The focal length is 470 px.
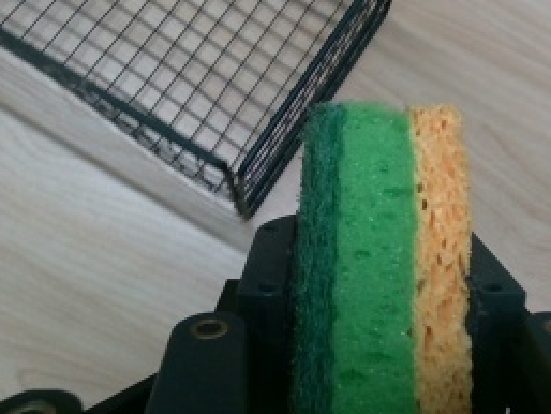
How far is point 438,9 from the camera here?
0.870 ft

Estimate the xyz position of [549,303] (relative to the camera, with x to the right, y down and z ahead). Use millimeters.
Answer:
(140, 49, 223)

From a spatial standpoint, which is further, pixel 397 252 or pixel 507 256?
pixel 507 256

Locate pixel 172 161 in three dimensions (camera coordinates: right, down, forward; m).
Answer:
(-0.051, -0.023, 0.243)

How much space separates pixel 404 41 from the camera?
26.0 cm

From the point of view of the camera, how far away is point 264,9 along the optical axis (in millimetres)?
263

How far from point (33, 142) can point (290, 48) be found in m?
0.141

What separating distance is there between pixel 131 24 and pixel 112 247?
0.120 meters

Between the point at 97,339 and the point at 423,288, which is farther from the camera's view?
the point at 97,339

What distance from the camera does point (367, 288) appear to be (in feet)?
0.218

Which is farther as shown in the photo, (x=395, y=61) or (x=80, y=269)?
(x=395, y=61)

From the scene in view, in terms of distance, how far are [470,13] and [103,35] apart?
205 mm

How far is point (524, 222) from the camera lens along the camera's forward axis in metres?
0.233

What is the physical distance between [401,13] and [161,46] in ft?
0.442

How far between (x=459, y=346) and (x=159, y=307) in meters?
0.182

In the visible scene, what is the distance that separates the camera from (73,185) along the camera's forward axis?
9.46 inches

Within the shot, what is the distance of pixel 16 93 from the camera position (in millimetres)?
252

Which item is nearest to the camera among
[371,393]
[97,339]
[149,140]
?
[371,393]

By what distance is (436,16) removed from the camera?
0.264 m

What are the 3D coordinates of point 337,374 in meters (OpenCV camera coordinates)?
(0.009, 0.023, 0.064)

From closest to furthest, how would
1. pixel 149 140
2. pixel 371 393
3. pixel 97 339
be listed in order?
pixel 371 393, pixel 97 339, pixel 149 140

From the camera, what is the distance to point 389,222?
0.226 feet

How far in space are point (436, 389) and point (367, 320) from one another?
14mm
